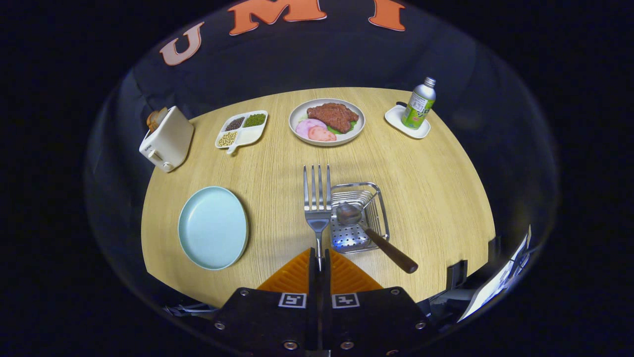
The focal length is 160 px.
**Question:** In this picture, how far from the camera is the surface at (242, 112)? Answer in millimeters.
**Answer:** 507 mm.

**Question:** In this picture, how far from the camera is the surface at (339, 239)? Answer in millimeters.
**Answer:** 262 mm.

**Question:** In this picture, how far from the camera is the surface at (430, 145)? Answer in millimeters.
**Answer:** 370 mm.

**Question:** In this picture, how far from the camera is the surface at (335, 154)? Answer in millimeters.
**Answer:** 368 mm.

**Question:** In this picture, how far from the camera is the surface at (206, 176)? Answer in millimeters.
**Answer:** 380 mm.

